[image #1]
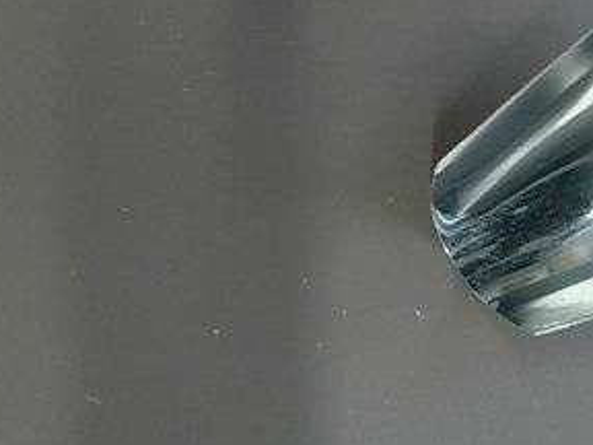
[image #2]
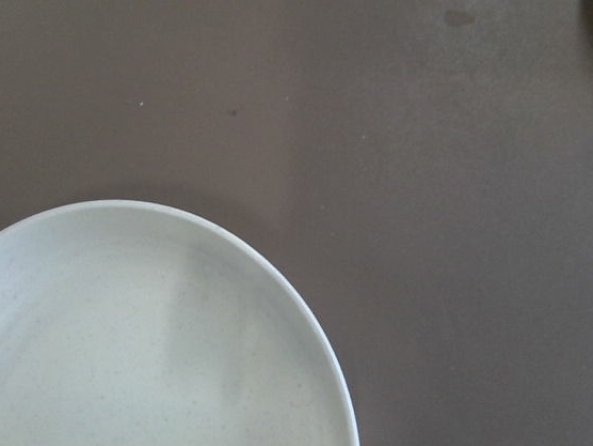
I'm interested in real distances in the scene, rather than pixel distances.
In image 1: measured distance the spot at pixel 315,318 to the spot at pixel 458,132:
8.6 cm
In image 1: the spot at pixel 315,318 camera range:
36.0 cm
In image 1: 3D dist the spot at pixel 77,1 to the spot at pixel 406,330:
17.3 cm
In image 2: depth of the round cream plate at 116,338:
21.7 cm
